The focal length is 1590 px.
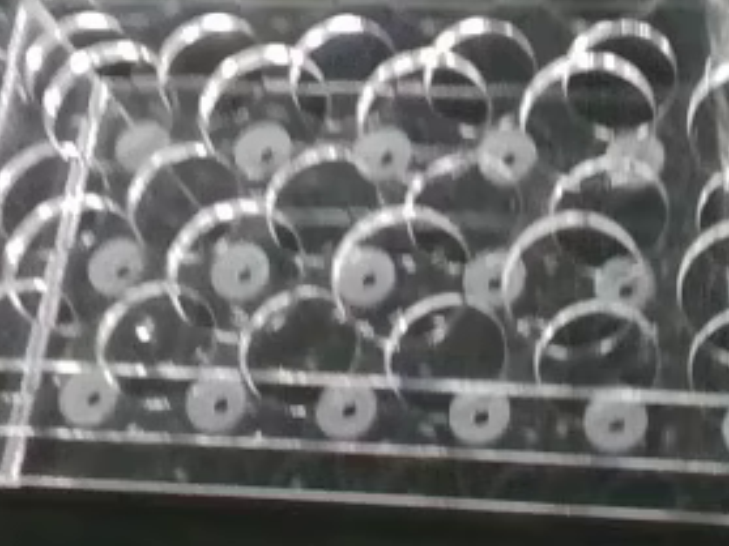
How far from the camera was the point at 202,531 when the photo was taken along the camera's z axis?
0.286m

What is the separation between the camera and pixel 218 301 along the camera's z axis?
295mm

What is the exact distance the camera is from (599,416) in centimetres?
27.4

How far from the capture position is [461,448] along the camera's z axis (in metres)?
0.279

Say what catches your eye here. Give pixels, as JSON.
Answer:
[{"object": "rack", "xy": [612, 296]}]

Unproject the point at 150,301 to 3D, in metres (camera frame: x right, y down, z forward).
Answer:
(-0.038, 0.005, 0.294)

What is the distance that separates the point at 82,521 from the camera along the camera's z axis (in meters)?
0.292

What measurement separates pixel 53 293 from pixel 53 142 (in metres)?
0.027

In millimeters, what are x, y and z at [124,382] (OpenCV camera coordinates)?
(-42, 19, 295)

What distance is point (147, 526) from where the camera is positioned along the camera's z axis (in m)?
0.289

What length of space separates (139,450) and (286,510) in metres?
0.029

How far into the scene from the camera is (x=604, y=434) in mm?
273

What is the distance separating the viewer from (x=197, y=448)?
0.954ft

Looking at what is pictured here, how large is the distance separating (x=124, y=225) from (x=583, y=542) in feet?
0.336
